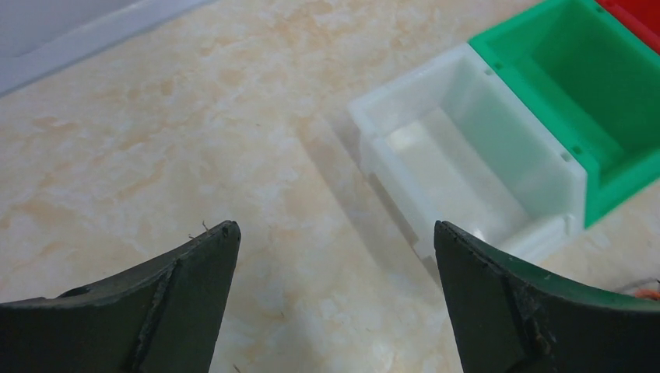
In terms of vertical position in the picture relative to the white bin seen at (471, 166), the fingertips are further down.
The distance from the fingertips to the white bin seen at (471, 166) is 22 centimetres.
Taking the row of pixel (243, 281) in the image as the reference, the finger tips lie above it.
